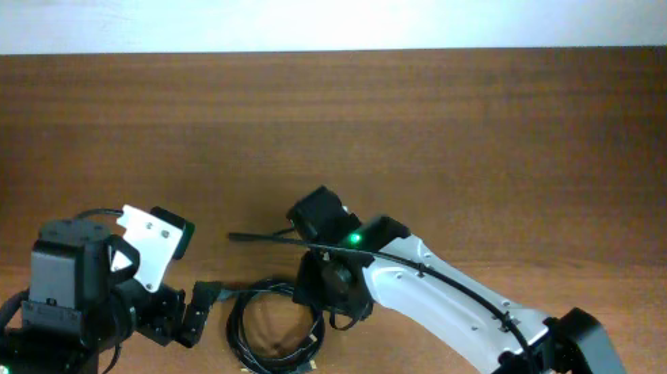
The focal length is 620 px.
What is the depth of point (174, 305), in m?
0.59
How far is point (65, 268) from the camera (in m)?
0.48
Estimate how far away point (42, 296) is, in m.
0.49
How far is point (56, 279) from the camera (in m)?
0.48
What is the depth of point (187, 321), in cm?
62.0
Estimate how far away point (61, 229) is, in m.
0.51
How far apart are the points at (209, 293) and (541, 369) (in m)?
0.30
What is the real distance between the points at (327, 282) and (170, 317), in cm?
22.1
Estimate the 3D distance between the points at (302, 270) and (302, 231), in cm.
9.4
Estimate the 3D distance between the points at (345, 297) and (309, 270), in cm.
7.1
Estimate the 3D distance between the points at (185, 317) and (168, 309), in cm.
2.6
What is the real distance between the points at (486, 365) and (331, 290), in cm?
27.5
